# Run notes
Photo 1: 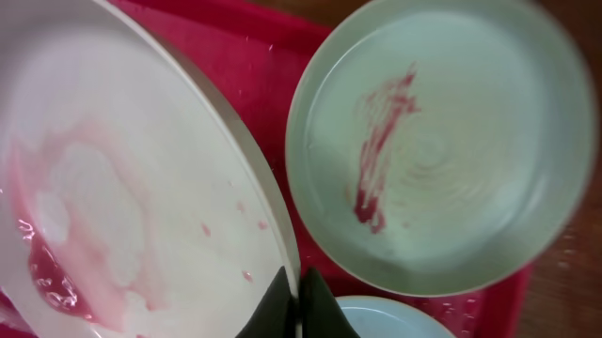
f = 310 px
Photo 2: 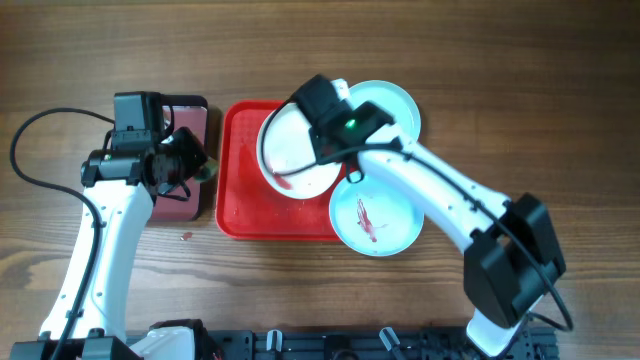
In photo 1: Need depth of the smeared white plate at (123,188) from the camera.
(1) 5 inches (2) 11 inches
(1)
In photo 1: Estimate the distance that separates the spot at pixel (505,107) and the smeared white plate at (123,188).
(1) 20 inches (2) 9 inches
(2)
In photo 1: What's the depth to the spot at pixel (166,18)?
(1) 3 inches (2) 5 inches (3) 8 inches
(3)
